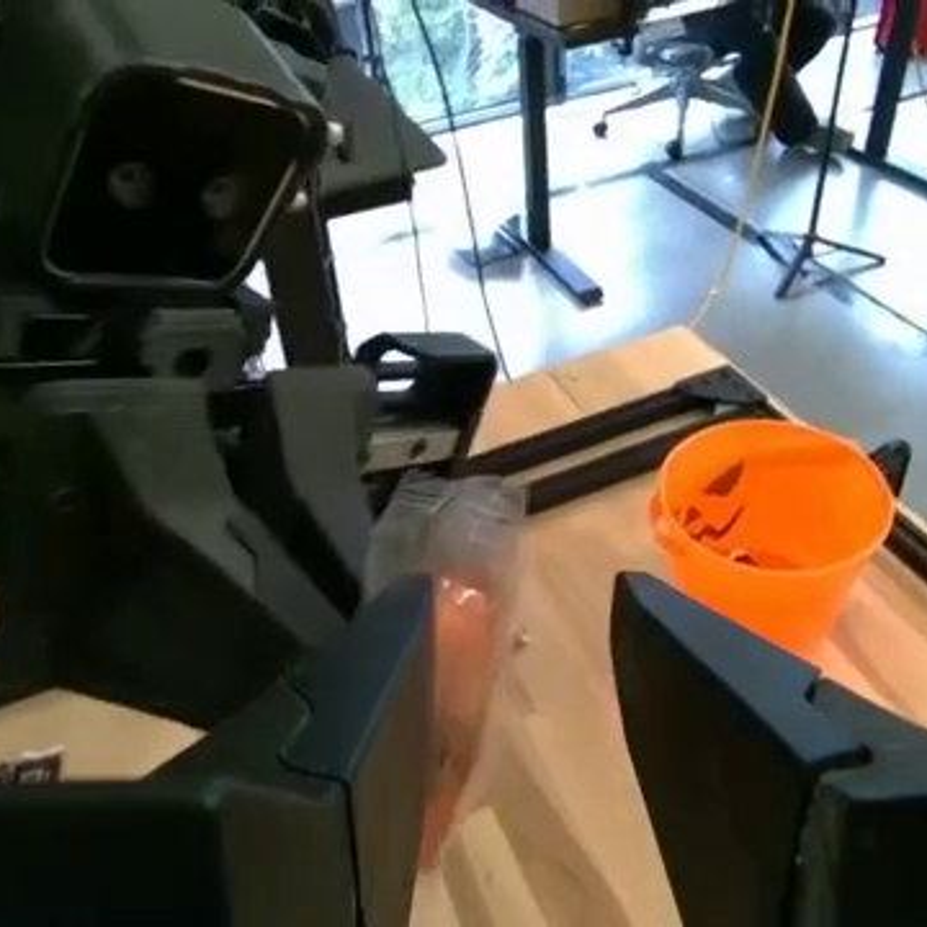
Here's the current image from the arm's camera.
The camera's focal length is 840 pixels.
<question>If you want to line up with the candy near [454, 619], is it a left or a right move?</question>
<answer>left</answer>
